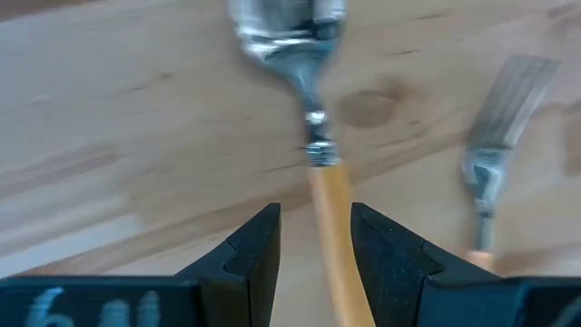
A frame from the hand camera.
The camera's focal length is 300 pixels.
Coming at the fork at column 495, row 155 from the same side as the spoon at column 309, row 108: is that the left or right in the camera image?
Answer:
Left.
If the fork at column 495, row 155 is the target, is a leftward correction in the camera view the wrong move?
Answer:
Yes.
